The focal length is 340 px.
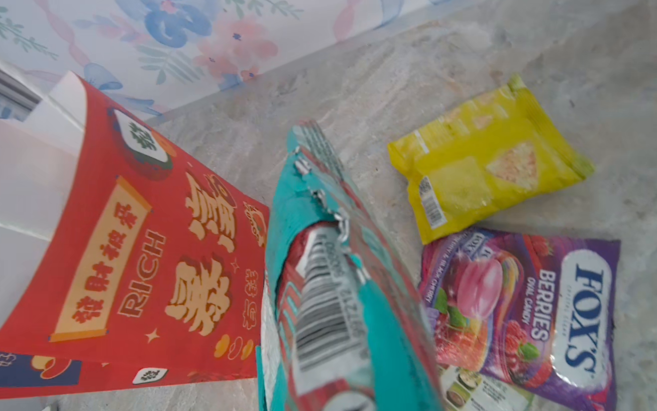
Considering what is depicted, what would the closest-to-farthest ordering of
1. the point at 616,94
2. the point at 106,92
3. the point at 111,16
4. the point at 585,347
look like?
1. the point at 585,347
2. the point at 616,94
3. the point at 111,16
4. the point at 106,92

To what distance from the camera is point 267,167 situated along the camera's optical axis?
0.494 metres

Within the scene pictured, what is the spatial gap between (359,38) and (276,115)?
0.158 m

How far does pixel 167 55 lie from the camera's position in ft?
1.868

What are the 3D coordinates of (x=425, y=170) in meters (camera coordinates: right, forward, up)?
(0.095, 0.345, 0.031)

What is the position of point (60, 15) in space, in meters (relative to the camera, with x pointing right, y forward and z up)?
(-0.405, 0.511, 0.266)

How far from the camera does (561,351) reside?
0.254 meters

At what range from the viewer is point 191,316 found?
0.263m

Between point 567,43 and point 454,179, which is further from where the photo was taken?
point 567,43

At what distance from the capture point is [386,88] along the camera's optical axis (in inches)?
17.87

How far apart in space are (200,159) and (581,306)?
0.534 m

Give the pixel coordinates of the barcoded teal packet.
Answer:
[343, 328]

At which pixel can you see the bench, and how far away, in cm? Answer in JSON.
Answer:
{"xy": [632, 70], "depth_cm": 33.9}

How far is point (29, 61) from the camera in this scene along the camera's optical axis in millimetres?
585

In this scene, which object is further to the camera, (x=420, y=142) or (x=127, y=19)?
(x=127, y=19)

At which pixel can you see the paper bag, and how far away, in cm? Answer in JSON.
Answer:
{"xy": [146, 272], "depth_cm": 22.7}

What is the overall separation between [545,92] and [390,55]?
0.191m

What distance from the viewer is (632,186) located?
0.306 metres

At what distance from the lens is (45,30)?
533 mm

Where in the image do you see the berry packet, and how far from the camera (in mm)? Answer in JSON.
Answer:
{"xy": [529, 318], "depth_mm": 268}
